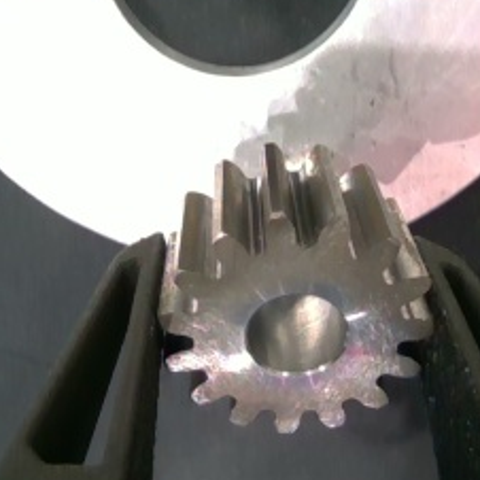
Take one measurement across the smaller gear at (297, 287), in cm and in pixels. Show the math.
True size ≈ 4.8 cm
Endpoints: (286, 432), (309, 153)
Apparent size = √((309 − 286)² + (432 − 153)²) = 280 px
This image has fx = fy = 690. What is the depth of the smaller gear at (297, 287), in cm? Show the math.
Distance = focal length × true size ÷ apparent size = 690 × 4.8 ÷ 280 = 11.8 cm
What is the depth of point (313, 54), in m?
0.137
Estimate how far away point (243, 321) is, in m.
0.105
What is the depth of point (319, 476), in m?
0.208
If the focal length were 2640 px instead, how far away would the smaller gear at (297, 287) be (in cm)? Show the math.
Distance = focal length × true size ÷ apparent size = 2640 × 4.8 ÷ 280 = 45.3 cm
